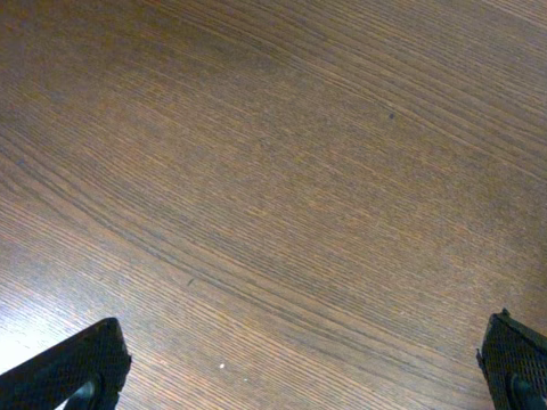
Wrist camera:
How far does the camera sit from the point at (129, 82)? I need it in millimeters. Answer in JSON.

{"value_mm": 283}

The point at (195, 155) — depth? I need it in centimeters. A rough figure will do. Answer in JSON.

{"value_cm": 27}

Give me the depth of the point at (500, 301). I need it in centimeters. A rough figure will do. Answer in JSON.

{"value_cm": 23}

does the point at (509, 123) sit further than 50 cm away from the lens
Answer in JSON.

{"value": false}

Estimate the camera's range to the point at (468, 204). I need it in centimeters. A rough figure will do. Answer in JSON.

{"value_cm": 24}

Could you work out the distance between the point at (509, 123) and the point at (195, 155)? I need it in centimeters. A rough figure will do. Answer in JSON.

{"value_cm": 22}

